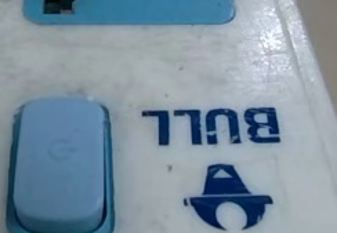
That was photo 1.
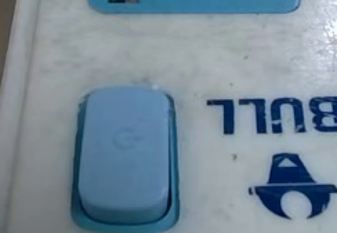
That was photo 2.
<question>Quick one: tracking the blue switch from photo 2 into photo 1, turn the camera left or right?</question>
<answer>left</answer>
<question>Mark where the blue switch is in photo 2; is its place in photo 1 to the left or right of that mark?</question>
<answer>left</answer>
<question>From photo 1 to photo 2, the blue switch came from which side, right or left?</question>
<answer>left</answer>
